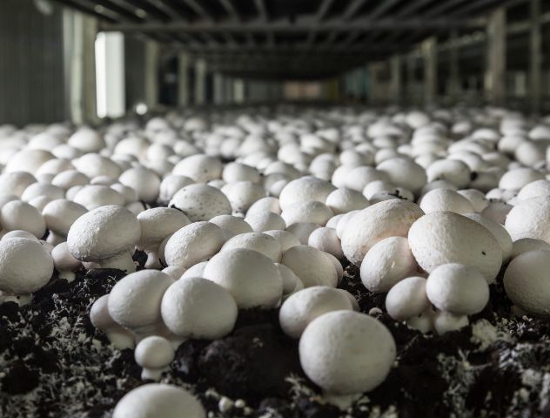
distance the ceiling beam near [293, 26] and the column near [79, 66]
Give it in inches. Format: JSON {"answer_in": 25.3}
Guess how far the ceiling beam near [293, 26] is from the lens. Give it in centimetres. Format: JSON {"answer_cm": 305.6}
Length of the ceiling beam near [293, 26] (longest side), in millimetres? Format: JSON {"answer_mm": 1121}
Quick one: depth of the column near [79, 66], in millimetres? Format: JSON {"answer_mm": 3080}
